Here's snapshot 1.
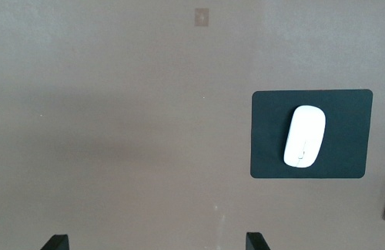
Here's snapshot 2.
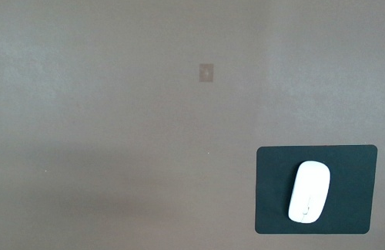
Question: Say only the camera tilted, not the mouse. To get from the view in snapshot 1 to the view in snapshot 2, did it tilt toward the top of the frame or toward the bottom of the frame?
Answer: Toward the top of the frame

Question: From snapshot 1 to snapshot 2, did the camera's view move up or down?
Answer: Up

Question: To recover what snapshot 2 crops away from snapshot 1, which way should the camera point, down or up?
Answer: Down

